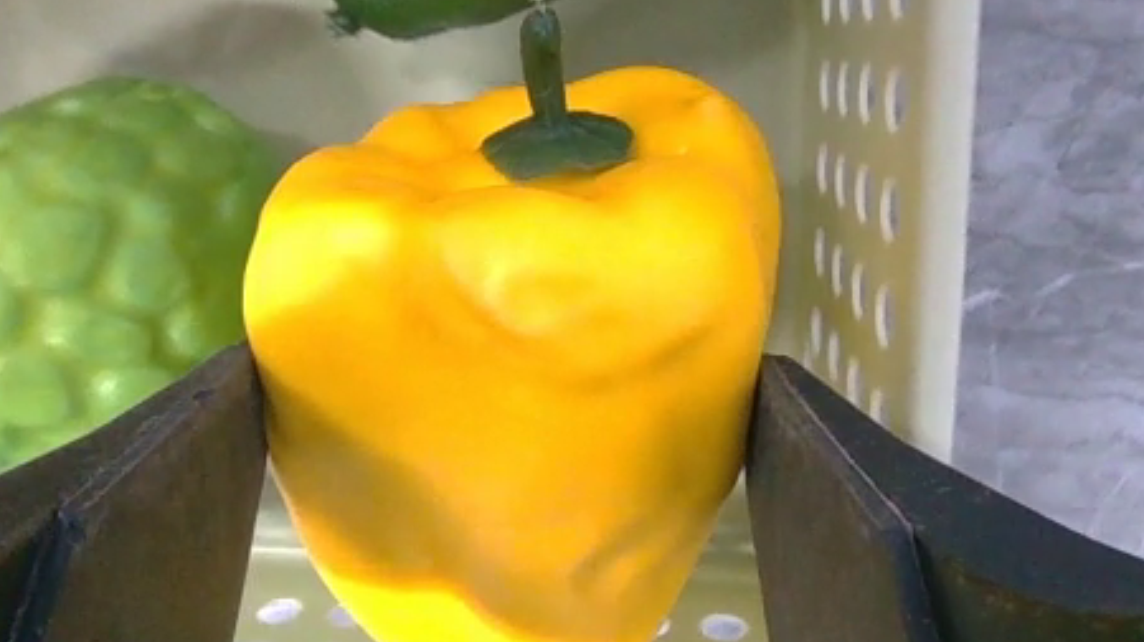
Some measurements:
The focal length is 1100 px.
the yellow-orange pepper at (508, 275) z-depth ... 12.7 centimetres
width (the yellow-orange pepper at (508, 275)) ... 6.8 centimetres
